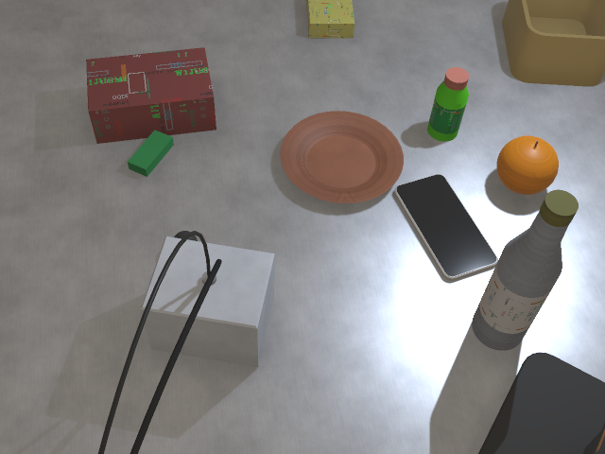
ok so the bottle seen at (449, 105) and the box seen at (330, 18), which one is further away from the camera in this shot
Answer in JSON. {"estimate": "box"}
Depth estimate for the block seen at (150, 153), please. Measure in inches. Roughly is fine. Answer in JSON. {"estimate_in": 38}
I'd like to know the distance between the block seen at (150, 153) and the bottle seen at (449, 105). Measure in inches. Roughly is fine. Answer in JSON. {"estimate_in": 16}
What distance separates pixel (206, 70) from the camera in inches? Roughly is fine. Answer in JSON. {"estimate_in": 39}
